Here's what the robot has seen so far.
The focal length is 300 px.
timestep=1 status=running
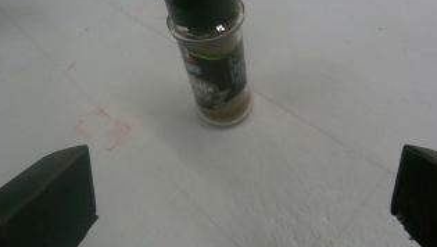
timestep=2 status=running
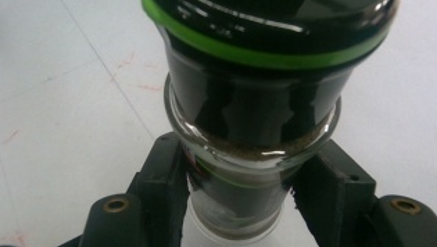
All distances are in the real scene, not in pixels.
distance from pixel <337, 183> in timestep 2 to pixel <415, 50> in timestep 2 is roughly twenty-two centimetres
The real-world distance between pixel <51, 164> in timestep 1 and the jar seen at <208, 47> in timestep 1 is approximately ten centimetres.
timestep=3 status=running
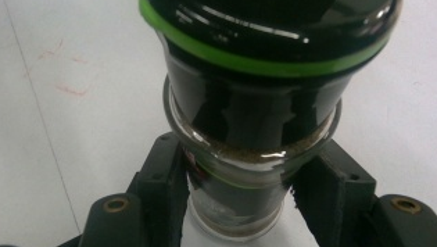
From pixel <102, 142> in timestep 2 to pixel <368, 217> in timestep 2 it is seventeen centimetres.
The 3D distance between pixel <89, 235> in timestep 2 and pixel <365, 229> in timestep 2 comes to six centimetres.
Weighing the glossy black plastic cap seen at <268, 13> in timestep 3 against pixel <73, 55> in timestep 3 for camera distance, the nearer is the glossy black plastic cap seen at <268, 13> in timestep 3.
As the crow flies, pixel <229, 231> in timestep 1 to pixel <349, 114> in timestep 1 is eleven centimetres.
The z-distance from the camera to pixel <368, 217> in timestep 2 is seven centimetres.
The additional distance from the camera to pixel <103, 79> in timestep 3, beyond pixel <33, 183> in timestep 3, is four centimetres.
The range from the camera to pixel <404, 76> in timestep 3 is eighteen centimetres.
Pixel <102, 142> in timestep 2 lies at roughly twenty centimetres from the camera.
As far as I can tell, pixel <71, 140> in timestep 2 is twenty centimetres from the camera.
